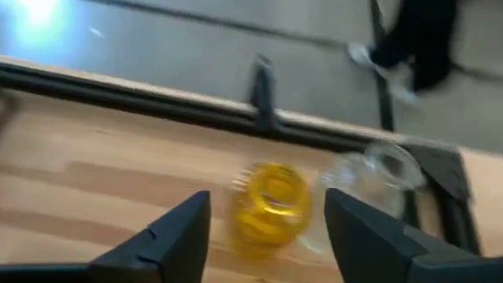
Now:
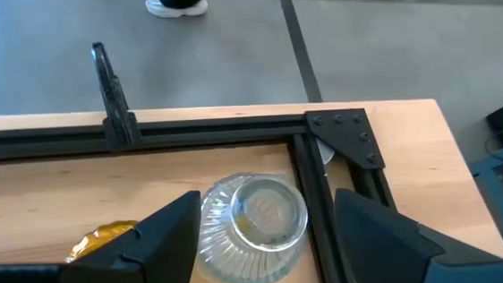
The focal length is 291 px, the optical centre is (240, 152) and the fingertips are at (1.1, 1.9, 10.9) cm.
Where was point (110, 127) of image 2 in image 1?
[260, 115]
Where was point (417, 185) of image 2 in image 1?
out of view
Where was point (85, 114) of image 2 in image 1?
[239, 103]
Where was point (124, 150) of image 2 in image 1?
[263, 132]
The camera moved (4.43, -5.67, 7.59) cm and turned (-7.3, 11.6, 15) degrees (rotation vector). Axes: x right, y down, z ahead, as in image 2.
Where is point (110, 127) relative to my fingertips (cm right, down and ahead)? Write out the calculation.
In image 1: (260, 115)
Lens distortion: small
Corrected for the turn = (260, 115) rotated by (7.3, -11.6, -15) degrees = (186, 80)
Shift in x = 186 - 110 = 76 px
Pixels from centre = 186 - 240 = -54 px
Depth = (focal length * move right - pixels from centre * move ahead) / shift = (291 * 4.43 - (-54) * 7.59) / 76 = (1289.13 - (-409.86)) / 76 = 1698.99 / 76 = 22.4 cm
Right of the camera = (x - centre x) * depth / focal length = (110 - 240) * 22.4 / 291 = -10.0 cm
Down from the camera = (y - centre y) * depth / focal length = (127 - 152) * 22.4 / 291 = -1.9 cm
From the fingertips = (right, down, depth) - fingertips = (-10.0, -1.9, 22.4) - (1.1, 1.9, 10.9) = (-11.1, -3.8, 11.5) cm
Would the fingertips close on that exact spot? no
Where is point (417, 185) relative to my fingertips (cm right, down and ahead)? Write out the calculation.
In image 1: out of view, so can't triangulate
Estimated depth: about 27.8 cm
Right of the camera: about 17.1 cm
Down from the camera: about 3.2 cm
From the fingertips = (right, down, depth) - fingertips = (17.1, 3.2, 27.8) - (1.1, 1.9, 10.9) = (16.0, 1.3, 16.9) cm
Would the fingertips close on that exact spot? no
